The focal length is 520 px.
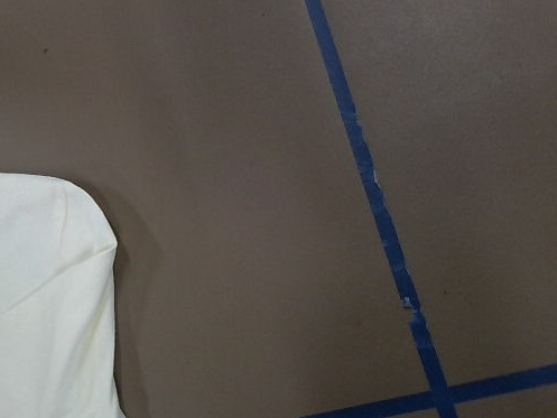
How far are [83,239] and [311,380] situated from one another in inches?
7.78

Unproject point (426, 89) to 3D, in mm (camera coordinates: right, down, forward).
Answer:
(90, -73, 318)

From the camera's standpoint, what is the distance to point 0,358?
1.333 feet

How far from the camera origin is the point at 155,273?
370mm

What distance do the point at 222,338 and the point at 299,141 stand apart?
14.3cm

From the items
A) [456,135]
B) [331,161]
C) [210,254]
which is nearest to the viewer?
[456,135]

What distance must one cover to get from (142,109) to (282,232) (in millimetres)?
142

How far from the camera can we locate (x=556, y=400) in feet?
0.95

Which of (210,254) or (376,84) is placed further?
(210,254)

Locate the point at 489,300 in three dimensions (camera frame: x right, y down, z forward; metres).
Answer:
(0.120, 0.052, 0.302)

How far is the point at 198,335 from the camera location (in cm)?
35.7

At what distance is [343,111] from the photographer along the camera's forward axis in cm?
33.3

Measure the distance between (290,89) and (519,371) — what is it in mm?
218

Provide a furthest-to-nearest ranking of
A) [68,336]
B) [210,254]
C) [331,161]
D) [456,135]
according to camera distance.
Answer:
1. [68,336]
2. [210,254]
3. [331,161]
4. [456,135]

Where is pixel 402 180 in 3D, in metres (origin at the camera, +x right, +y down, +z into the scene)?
(0.076, -0.017, 0.320)

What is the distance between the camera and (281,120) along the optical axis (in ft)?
1.13

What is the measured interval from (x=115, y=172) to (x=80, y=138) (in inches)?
1.71

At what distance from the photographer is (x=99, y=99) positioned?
39.2 centimetres

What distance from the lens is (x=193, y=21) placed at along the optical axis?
0.37 m

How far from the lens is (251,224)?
349mm

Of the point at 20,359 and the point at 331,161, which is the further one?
the point at 20,359

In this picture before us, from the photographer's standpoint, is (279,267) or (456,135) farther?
(279,267)

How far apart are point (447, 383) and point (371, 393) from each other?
0.04m
